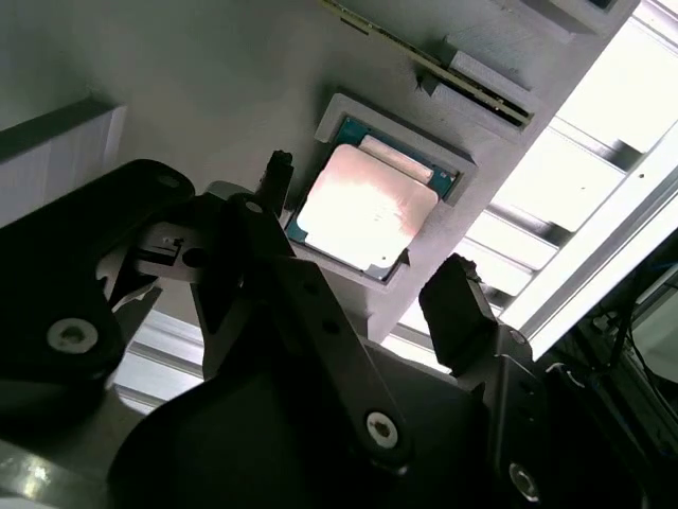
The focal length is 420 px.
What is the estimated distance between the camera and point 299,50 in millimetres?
143

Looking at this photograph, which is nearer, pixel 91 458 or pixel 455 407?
pixel 91 458

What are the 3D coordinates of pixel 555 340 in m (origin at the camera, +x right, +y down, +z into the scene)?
(0.112, 0.045, 0.214)

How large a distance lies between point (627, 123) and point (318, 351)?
0.156 meters

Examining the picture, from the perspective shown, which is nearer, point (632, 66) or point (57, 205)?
point (57, 205)

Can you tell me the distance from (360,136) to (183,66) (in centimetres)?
6.7

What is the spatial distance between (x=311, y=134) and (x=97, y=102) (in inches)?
3.13

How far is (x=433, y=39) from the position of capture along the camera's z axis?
0.139m

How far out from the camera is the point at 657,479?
0.266 ft

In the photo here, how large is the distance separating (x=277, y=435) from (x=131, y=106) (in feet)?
0.461

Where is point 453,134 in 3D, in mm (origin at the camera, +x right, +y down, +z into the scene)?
(43, -44, 155)

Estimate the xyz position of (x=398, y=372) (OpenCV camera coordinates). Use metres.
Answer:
(0.012, 0.024, 0.085)

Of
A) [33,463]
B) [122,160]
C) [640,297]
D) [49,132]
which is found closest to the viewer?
[33,463]

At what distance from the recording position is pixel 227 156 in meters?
0.164

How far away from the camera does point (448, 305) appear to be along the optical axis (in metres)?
0.136

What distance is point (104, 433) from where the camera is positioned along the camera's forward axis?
5.7 centimetres

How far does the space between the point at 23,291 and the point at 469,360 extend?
102 mm

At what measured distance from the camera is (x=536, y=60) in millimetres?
141

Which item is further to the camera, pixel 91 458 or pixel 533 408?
pixel 533 408

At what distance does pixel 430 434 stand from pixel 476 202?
116 mm

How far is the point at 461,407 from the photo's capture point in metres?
0.083

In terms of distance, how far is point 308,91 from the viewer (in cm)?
15.0

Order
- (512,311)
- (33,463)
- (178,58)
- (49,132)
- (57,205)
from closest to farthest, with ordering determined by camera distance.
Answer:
(33,463), (57,205), (49,132), (178,58), (512,311)
